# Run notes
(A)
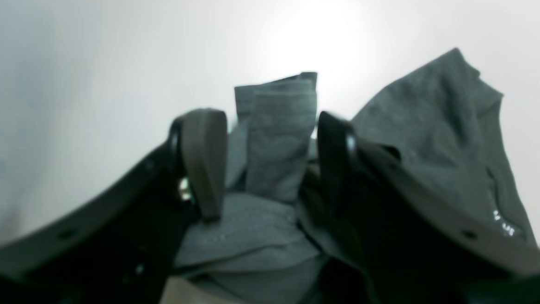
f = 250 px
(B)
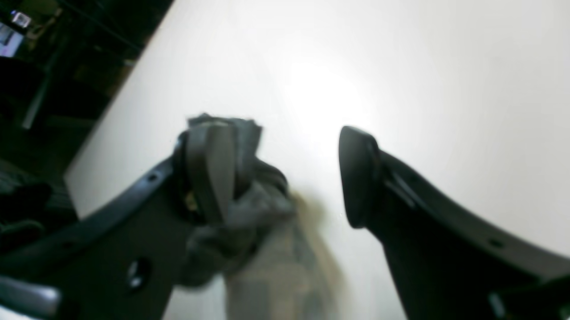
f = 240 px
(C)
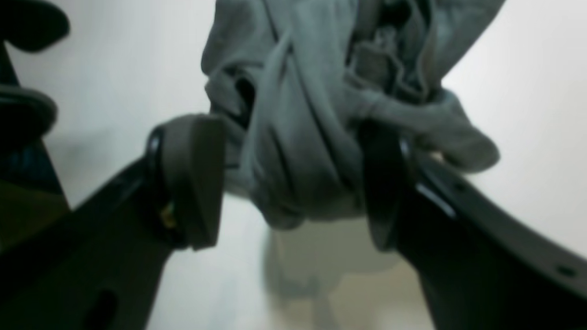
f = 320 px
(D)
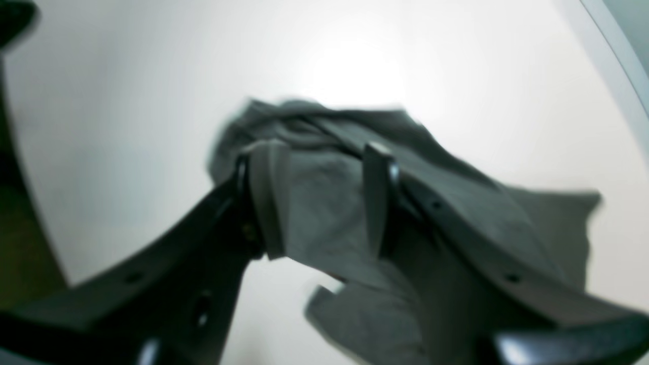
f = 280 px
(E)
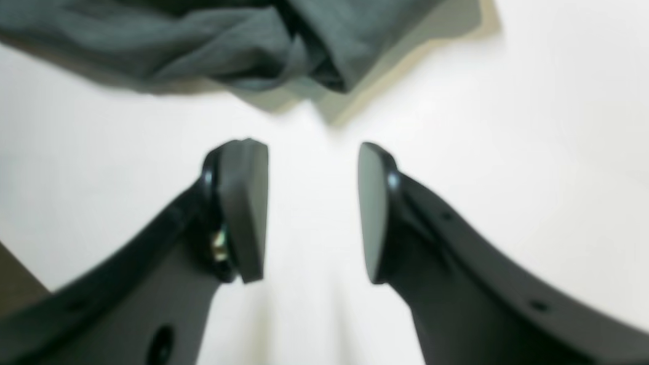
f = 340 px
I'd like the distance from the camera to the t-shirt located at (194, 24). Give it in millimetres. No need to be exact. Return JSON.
{"answer_mm": 176}
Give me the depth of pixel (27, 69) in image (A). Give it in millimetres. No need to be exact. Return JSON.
{"answer_mm": 186}
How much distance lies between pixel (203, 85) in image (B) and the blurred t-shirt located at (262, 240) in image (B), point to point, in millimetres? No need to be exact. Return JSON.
{"answer_mm": 285}
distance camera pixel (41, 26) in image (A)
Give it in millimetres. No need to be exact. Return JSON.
{"answer_mm": 186}
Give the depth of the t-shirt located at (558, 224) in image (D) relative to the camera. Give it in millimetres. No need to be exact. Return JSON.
{"answer_mm": 330}
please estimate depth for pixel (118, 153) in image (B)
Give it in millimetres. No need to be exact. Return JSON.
{"answer_mm": 479}
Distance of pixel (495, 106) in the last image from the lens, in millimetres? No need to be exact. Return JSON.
{"answer_mm": 193}
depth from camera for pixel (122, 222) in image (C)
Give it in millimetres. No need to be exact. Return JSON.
{"answer_mm": 71}
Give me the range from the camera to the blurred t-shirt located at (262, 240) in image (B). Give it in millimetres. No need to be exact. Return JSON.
{"answer_mm": 237}
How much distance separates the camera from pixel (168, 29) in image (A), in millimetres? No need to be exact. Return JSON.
{"answer_mm": 183}
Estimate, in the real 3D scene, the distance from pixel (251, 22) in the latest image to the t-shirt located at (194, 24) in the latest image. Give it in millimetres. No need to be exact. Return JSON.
{"answer_mm": 30}
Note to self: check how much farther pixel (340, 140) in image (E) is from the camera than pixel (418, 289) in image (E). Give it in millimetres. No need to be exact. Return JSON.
{"answer_mm": 105}
